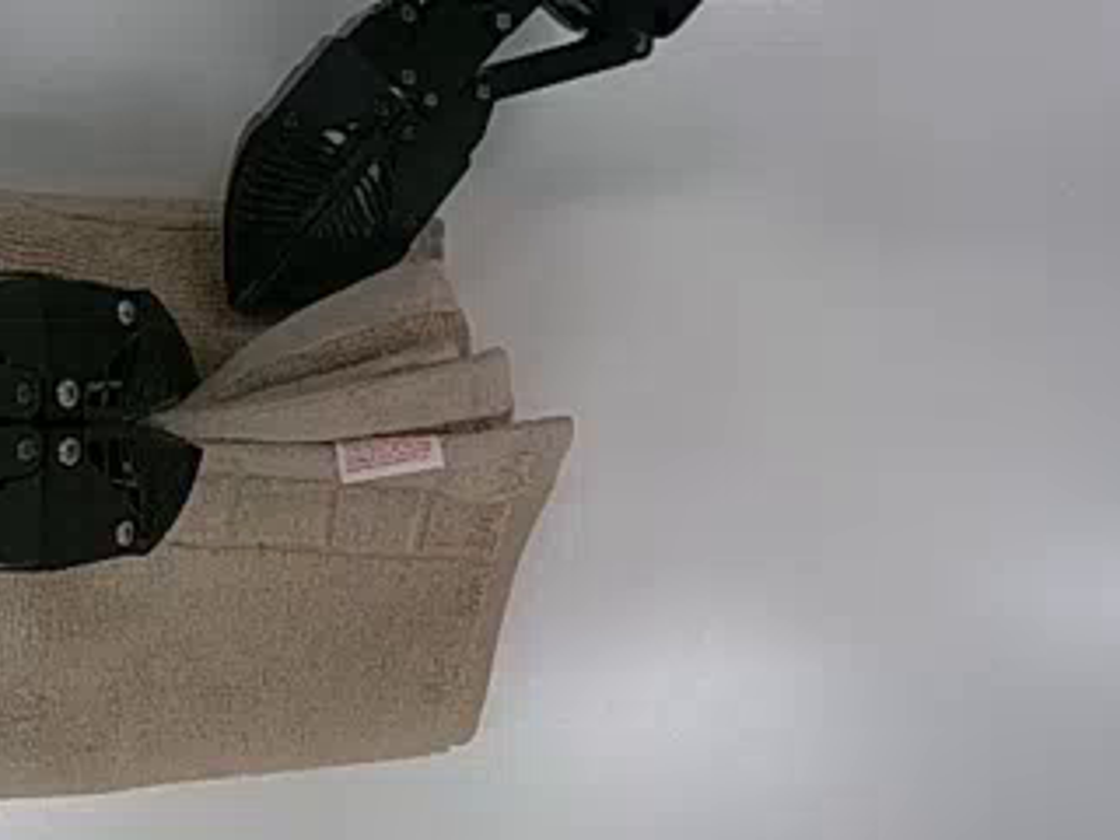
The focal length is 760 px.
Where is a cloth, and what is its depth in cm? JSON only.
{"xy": [271, 649], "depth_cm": 26.3}
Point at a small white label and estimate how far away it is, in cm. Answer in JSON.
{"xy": [376, 460], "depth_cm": 22.2}
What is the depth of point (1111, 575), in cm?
42.1
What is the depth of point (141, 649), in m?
0.249
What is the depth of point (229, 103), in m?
0.250
